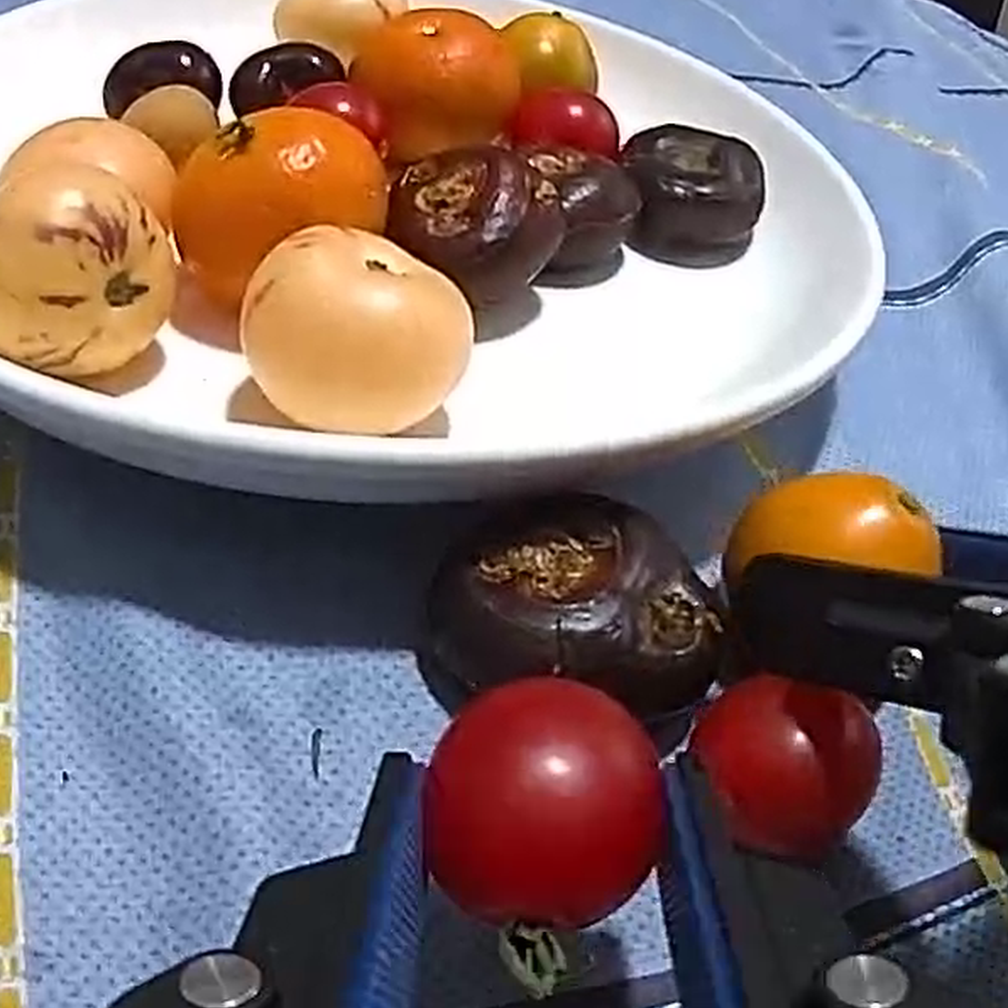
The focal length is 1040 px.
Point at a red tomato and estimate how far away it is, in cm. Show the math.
Pixel: (538, 794)
Edges: (544, 677), (544, 922)
Size in the image = 922 - 677 = 245 px
Actual size ≈ 2.8 cm
Depth = focal length · actual size / size in the image = 1040 · 2.8 / 245 = 11.9 cm
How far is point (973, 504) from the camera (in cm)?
22.8
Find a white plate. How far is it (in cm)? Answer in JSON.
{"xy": [660, 359], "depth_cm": 23.0}
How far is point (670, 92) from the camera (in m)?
0.307
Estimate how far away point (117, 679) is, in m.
0.155
